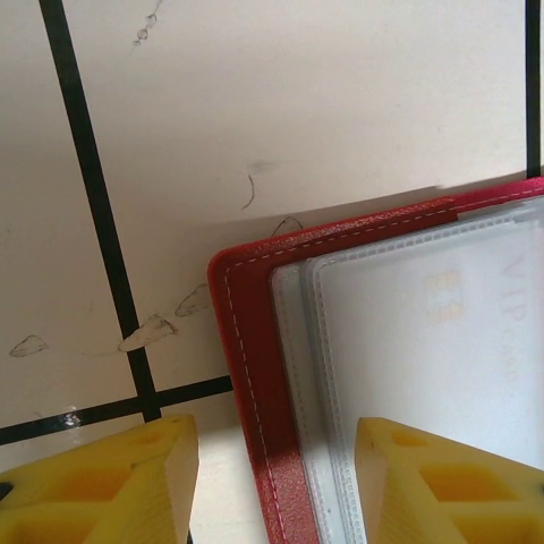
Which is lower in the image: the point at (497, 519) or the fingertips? the point at (497, 519)
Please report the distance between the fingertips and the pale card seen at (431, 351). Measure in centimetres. 4.0 cm
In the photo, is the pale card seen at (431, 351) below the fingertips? no
